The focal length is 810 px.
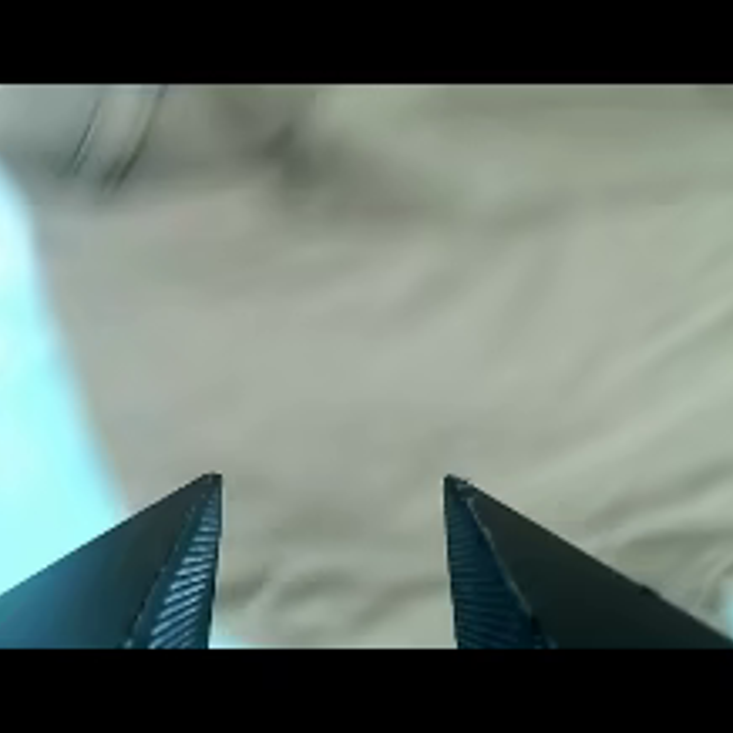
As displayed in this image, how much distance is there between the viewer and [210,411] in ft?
0.817

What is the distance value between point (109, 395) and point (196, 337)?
0.103 feet

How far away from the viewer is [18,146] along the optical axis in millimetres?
190

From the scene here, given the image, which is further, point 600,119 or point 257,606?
point 257,606

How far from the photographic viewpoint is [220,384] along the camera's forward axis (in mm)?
244

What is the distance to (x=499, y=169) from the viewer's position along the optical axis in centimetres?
22.8

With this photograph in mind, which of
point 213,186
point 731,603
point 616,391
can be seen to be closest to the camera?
point 213,186

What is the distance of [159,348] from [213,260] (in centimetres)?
3.2

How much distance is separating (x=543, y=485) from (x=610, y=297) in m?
0.083

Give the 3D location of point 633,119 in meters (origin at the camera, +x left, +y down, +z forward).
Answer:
(-0.075, -0.070, 0.230)

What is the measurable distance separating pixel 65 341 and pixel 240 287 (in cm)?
5.0

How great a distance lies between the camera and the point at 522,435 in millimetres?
294

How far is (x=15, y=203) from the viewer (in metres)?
0.197

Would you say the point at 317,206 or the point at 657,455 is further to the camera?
the point at 657,455

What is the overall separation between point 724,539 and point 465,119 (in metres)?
0.248

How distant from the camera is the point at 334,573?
309 mm

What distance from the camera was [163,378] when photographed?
0.237 metres

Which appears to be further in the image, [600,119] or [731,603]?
[731,603]

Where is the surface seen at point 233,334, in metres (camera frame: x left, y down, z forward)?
(0.039, -0.009, 0.235)

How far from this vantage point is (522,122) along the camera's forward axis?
0.728 feet

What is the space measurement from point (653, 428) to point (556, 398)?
0.164ft

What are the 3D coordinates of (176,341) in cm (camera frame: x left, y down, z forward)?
(5.5, -0.7, 23.1)

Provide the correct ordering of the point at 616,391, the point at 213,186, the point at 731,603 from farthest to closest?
1. the point at 731,603
2. the point at 616,391
3. the point at 213,186
